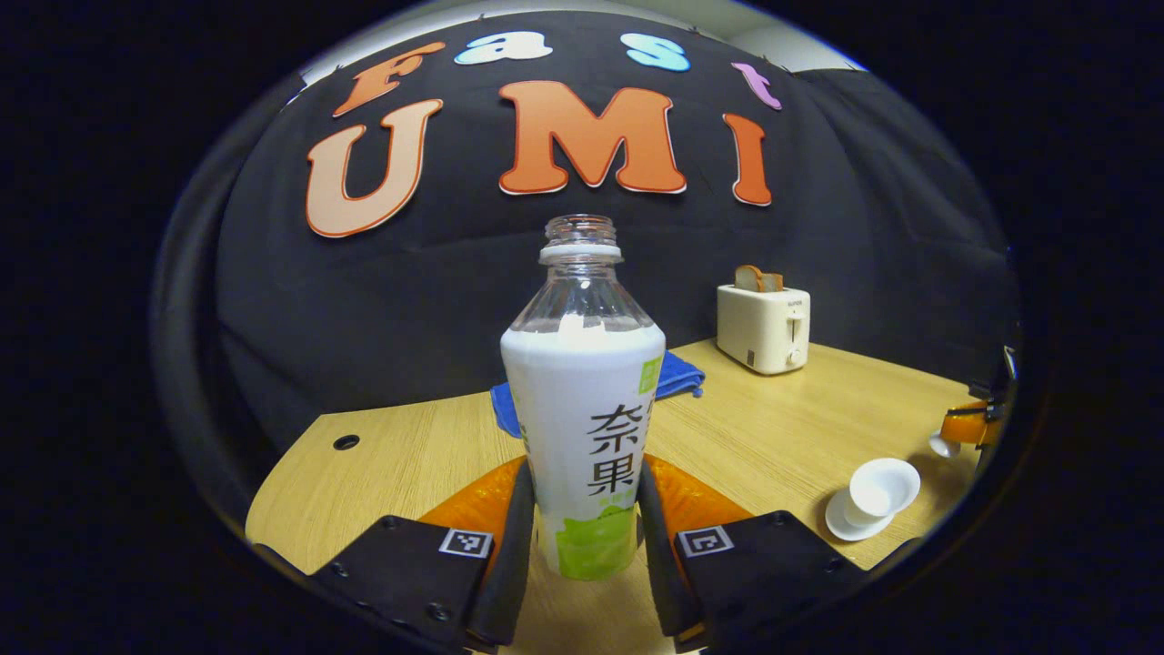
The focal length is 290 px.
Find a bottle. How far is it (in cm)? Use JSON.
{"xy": [584, 342], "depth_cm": 7.9}
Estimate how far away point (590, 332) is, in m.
0.081
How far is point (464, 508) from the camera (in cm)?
8.3
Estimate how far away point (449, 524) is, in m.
0.072
